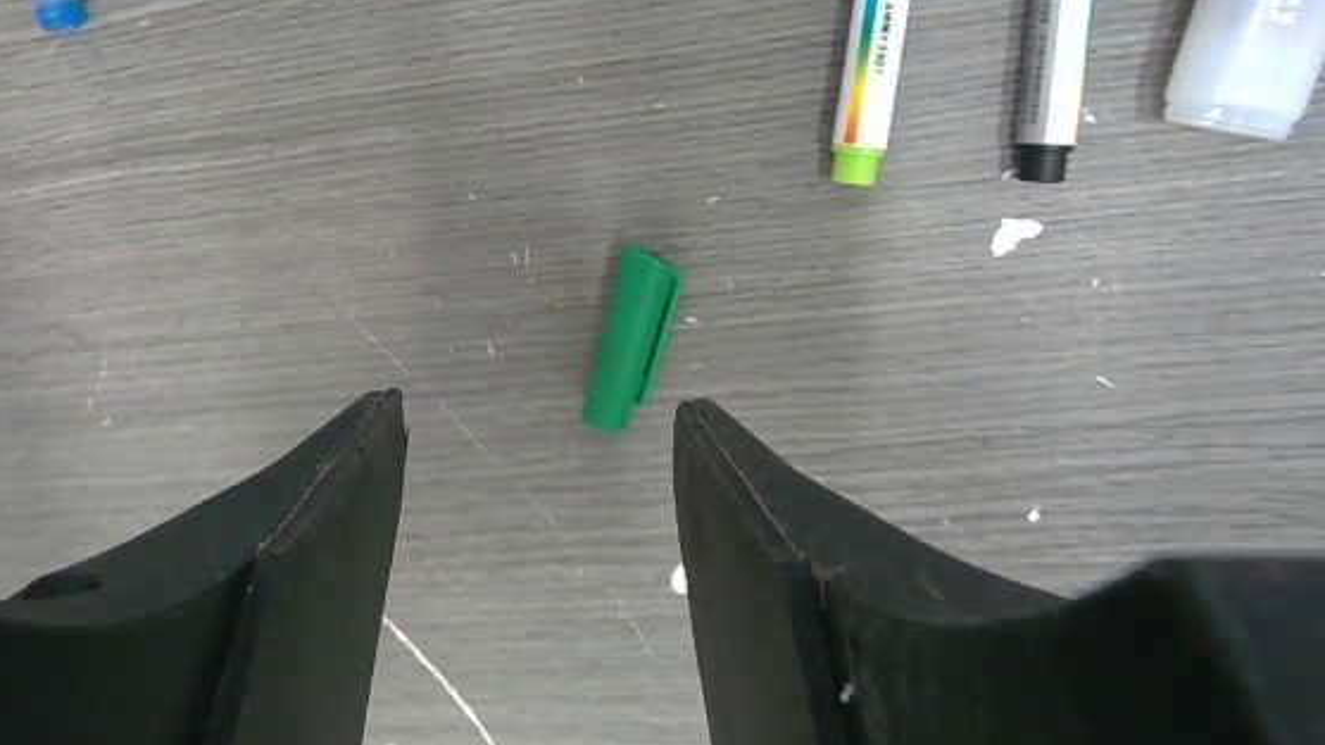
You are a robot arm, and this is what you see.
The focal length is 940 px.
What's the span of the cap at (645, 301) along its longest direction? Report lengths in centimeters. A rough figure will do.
Approx. 4 centimetres
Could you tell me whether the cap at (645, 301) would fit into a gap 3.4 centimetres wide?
Yes
